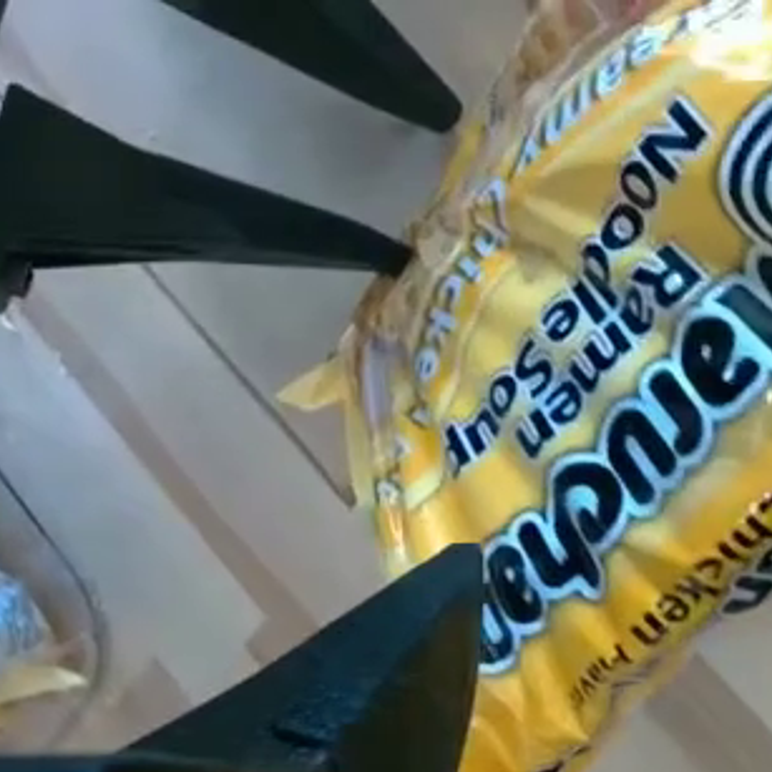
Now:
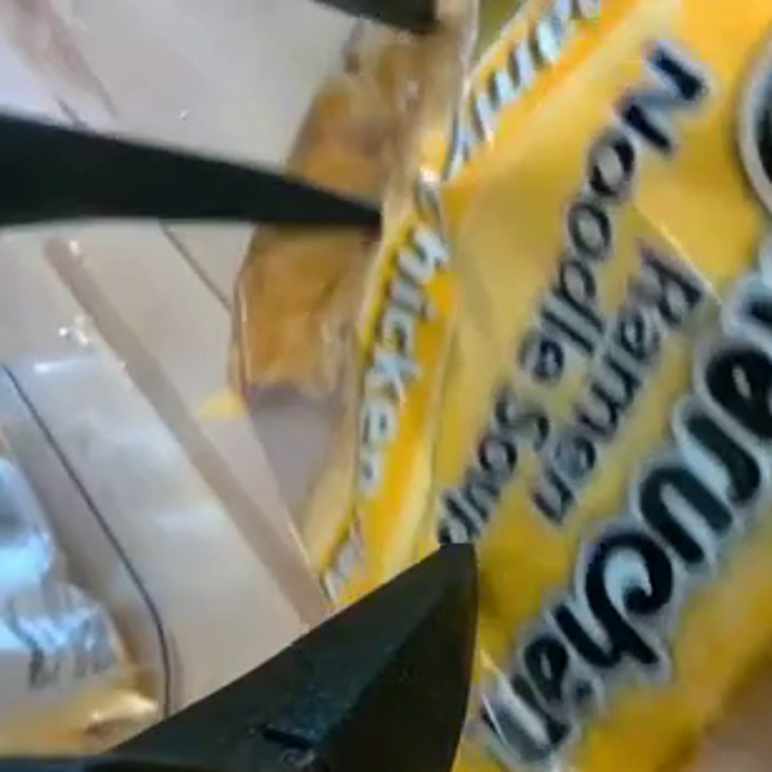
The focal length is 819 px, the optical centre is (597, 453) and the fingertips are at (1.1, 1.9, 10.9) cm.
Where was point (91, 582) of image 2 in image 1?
[9, 561]
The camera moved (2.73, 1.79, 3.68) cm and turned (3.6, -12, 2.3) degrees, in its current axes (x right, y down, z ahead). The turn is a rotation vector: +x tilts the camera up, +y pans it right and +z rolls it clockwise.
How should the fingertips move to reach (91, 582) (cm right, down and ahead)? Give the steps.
In image 1: (9, 561)
Lens distortion: small
Corrected for the turn = (9, 561) rotated by (-3.6, 12, -2.3) degrees = (239, 617)
Shift in x = 239 − 91 = 148 px
Pixels from centre = 239 − 597 = -358 px
Depth = (focal length × move right − pixels from centre × move ahead) ÷ shift = (819 × 2.73 − (-358) × 3.68) ÷ 148 = (2235.87 − (-1317.44)) ÷ 148 = 3553.31 ÷ 148 = 24.0 cm
Right of the camera ≈ -15.0 cm
Down from the camera ≈ 3.8 cm
From the fingertips = (right, down, depth) − fingertips = (-15.0, 3.8, 24.0) − (1.1, 1.9, 10.9) = (-16.1, 1.9, 13.1) cm
Between the fingers? no
